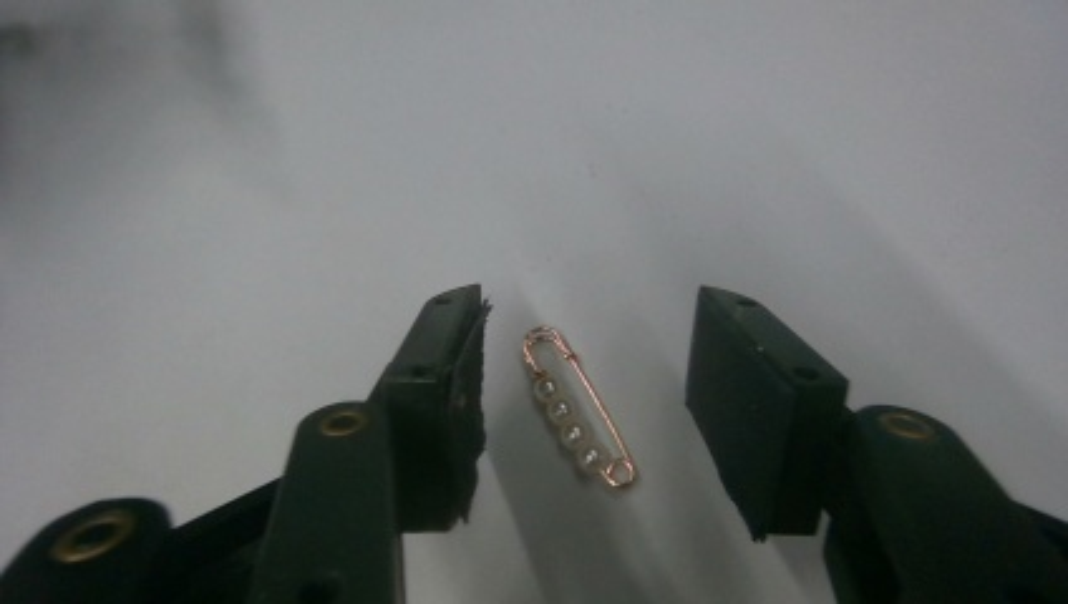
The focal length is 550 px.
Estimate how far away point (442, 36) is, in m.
0.183
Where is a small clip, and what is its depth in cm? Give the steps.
Position in the image: (618, 469)
Opposite edges: (532, 333), (617, 487)
Span in the image = √((617 − 532)² + (487 − 333)²) = 176 px
Physical span ≈ 3.8 cm
Depth = focal length × physical span ÷ span in the image = 550 × 3.8 ÷ 176 = 11.9 cm
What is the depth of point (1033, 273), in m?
0.120
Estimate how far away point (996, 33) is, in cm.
15.8
